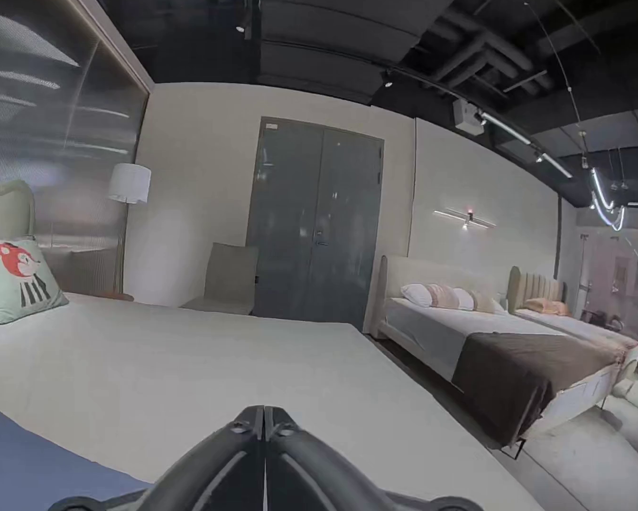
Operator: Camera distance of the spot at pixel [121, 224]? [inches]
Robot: About 91.4 in.
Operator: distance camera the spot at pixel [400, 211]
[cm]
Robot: I'd say 316.7 cm.
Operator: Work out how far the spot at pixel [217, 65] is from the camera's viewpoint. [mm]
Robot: Looks like 2624 mm.
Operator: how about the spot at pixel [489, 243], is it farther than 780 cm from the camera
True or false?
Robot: false
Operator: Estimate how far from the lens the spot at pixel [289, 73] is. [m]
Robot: That's 2.567 m.
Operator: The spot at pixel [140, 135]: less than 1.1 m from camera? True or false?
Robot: false
